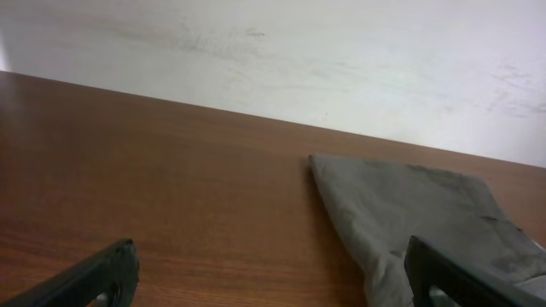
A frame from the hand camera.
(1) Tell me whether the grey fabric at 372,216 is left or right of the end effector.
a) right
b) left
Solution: a
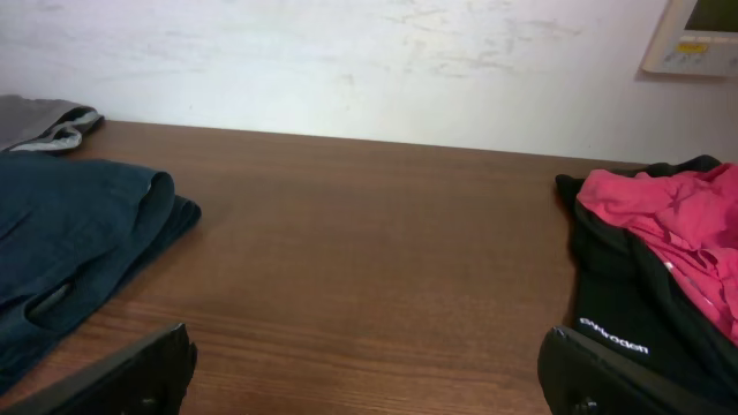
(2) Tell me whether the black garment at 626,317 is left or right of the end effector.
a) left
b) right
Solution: b
